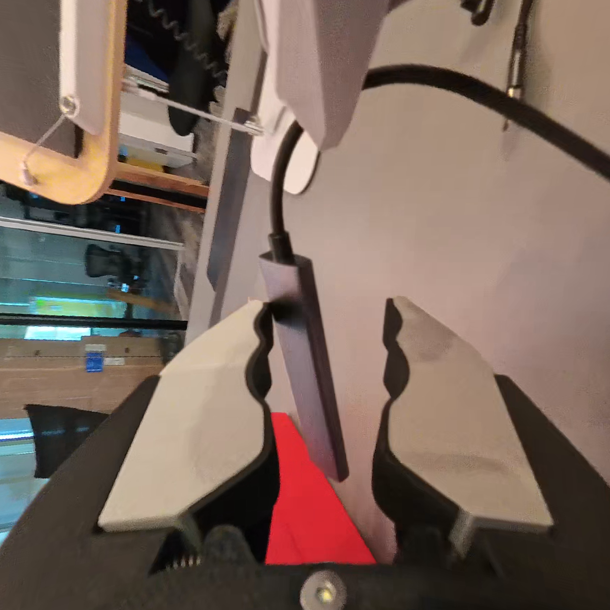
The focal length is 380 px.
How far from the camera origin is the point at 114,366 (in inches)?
140.77

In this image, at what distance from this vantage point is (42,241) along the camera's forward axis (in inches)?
200.57

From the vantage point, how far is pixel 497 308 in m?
0.173

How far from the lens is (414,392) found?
0.272 feet

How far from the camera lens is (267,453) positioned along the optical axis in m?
0.071

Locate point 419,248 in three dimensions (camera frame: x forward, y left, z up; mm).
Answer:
(220, -68, 31)

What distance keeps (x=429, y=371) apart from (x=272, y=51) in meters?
0.076

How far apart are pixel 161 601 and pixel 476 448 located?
5.7 cm

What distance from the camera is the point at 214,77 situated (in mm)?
1585

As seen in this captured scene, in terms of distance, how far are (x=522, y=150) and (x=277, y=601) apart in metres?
0.192

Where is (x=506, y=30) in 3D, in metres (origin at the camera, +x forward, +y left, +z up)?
(0.182, -0.096, 0.127)

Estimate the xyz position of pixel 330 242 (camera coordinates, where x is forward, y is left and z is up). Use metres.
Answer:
(0.310, -0.022, 0.047)

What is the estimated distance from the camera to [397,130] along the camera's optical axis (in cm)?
24.7

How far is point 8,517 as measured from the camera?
4.828m

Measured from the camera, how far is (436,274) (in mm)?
208
